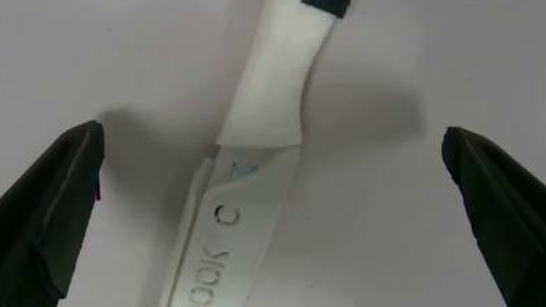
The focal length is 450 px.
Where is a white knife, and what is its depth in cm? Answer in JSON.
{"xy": [239, 185], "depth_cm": 14.0}
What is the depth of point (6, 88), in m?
0.136
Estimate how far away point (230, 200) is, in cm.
14.1
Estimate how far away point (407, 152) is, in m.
0.146
